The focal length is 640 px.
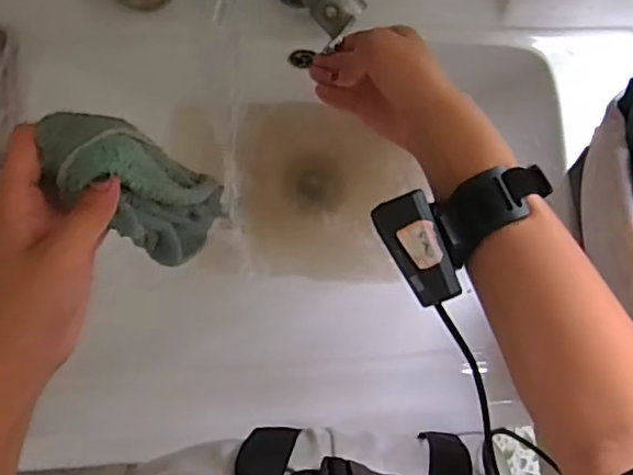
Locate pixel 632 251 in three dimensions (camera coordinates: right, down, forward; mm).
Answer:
(208, 9, 390)

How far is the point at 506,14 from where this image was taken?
0.599 meters

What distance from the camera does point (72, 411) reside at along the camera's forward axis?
21.97 inches

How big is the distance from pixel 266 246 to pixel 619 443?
45.0 cm

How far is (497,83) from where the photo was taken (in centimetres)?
62.4

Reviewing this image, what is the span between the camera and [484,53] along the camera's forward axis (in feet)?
2.043

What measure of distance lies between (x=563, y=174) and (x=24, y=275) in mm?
460

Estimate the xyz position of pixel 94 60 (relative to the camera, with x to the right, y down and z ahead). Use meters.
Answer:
(-0.191, -0.160, 0.627)

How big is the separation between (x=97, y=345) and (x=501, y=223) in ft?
1.261

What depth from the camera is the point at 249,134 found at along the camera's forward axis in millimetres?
700

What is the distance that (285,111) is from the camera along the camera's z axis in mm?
700

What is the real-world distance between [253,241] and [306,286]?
74 mm

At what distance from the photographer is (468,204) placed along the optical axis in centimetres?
37.5

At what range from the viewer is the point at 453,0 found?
1.980 feet

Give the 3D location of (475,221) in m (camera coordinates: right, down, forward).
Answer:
(0.098, -0.010, 0.374)

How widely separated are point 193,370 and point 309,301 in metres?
0.130

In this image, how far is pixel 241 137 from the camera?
699 mm
